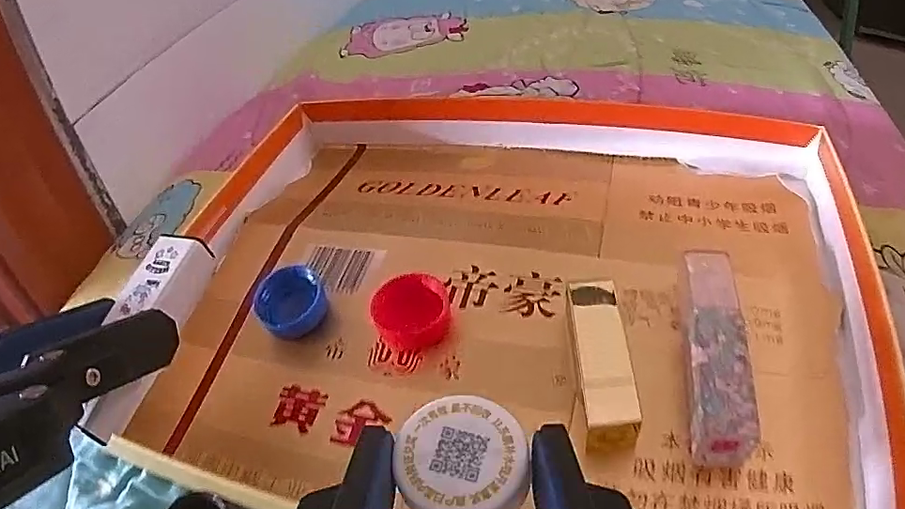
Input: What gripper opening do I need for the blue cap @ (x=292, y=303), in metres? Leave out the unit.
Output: 0.03
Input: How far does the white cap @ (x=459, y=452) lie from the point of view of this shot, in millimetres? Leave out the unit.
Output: 116
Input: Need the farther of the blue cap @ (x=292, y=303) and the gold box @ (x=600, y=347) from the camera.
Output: blue cap
